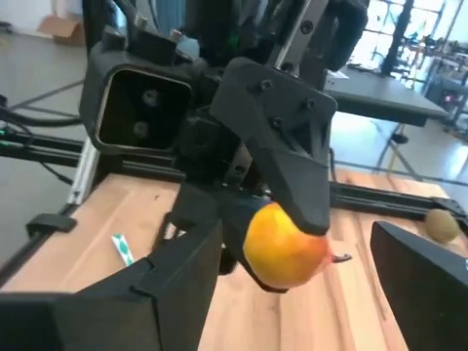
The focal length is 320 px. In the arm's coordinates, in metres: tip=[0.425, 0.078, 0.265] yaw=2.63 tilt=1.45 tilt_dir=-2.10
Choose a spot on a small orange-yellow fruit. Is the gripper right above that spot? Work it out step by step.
Small orange-yellow fruit: at (281, 243)
Going straight down, the gripper lands at: (303, 231)
Error right in the image ≈ -0.007 m
Error up in the image ≈ -0.003 m
Image right, in the arm's axes = (cos(yaw), sin(yaw)) = (cos(2.63), sin(2.63)) = (-0.872, 0.490)
Image up, in the arm's axes = (-sin(yaw), cos(yaw)) = (-0.490, -0.872)
Move = error right × image right + error up × image up = -0.007 × (-0.872, 0.490) + (-0.003) × (-0.490, -0.872) = (0.008, -0.001) m
New position = tip + move = (0.425, 0.078) + (0.008, -0.001) = (0.433, 0.077) m
Distance to move = √(0.008² + (-0.001)²) = 0.008 m
Lined up (within 0.02 m)? 0.008 < 0.02, so yes
